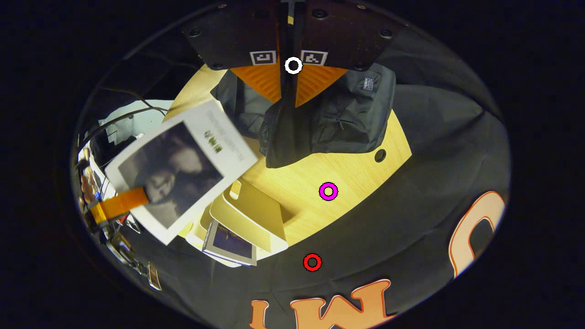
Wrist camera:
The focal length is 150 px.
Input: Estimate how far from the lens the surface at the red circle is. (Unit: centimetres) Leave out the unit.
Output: 45.6
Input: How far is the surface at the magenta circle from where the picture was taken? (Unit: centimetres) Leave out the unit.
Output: 52.5
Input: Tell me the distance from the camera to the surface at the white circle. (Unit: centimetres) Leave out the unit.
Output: 7.3
